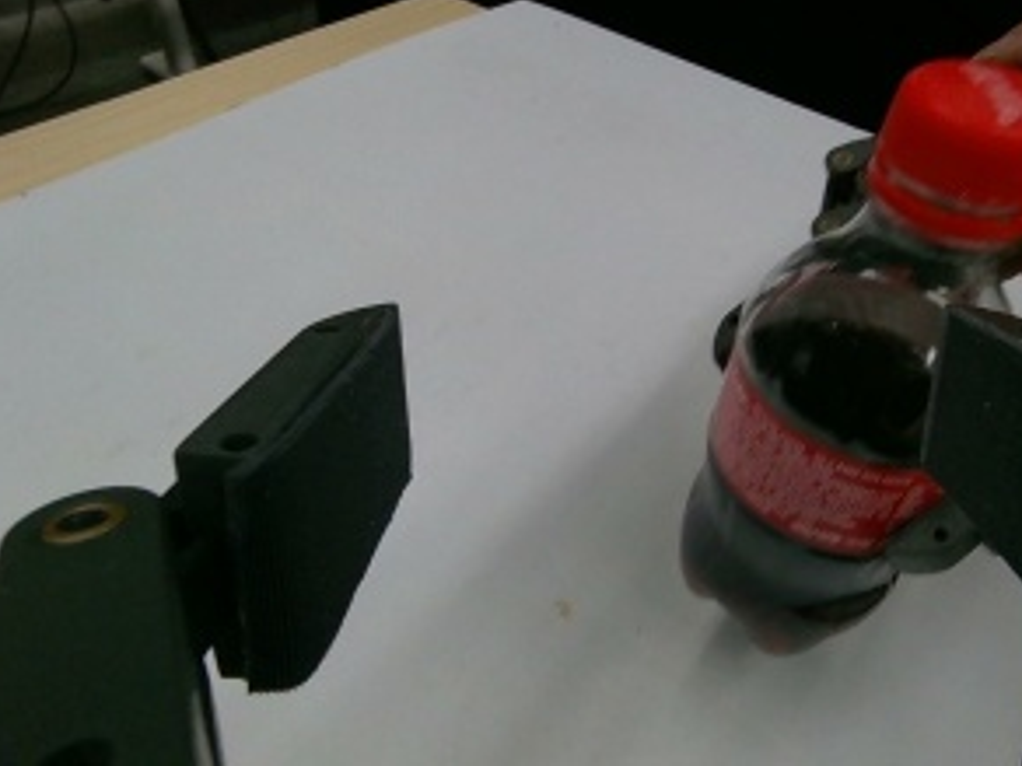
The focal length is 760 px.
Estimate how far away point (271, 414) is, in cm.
7.6
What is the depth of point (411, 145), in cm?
44.6
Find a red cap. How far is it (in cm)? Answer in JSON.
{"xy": [981, 127], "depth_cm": 12.2}
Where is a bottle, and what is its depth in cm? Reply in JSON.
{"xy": [813, 480], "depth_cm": 15.8}
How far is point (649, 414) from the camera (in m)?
0.324
